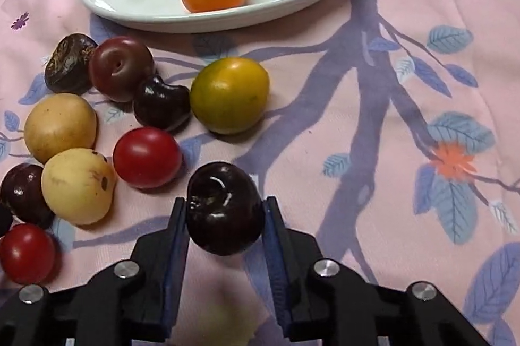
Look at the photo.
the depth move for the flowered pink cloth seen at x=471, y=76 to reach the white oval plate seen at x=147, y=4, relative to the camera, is farther
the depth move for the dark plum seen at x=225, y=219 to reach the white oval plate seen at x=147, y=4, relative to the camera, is farther
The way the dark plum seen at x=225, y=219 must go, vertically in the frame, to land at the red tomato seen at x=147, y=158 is up.
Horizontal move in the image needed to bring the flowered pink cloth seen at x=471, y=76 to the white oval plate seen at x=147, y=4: left.
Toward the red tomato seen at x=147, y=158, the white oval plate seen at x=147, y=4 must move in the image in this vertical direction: down.
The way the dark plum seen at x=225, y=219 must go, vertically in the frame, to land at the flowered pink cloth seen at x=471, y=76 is up.
